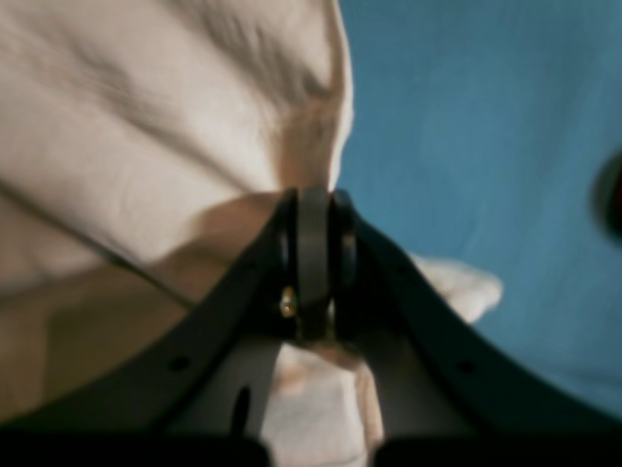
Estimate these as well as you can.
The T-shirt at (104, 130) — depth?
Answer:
13.6 cm.
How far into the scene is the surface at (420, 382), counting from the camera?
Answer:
6.2 cm.
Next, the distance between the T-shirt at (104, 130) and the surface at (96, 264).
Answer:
5.3 cm.
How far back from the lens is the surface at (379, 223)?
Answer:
14.8 cm.
